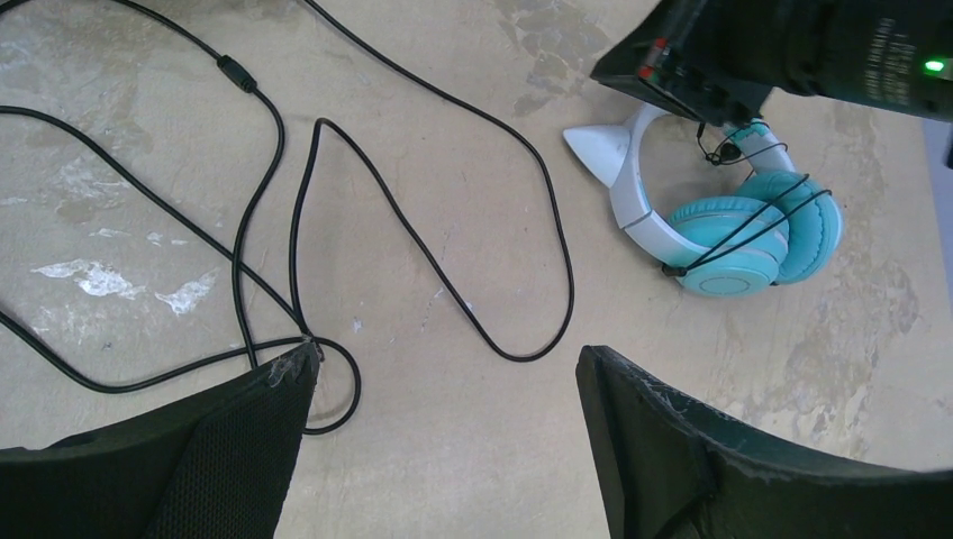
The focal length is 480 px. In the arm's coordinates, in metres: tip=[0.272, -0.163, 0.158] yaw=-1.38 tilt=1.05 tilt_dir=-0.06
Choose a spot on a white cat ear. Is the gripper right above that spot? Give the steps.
White cat ear: pixel (597, 143)
Where the gripper would land: (364, 355)
Offset right in the image ≈ 0.153 m
Offset up in the image ≈ 0.152 m
Image right, in the arm's axes = (cos(yaw), sin(yaw)) = (cos(-1.38), sin(-1.38)) = (0.190, -0.982)
Image up, in the arm's axes = (-sin(yaw), cos(yaw)) = (0.982, 0.190)
Move = offset right × image right + offset up × image up = 0.153 × (0.190, -0.982) + 0.152 × (0.982, 0.190) = (0.178, -0.121) m
Target = tip + move = (0.272, -0.163) + (0.178, -0.121) = (0.450, -0.284) m
Distance to move = √(0.178² + (-0.121)²) = 0.215 m
Lined up (within 0.02 m)? 0.215 ≥ 0.02, so no
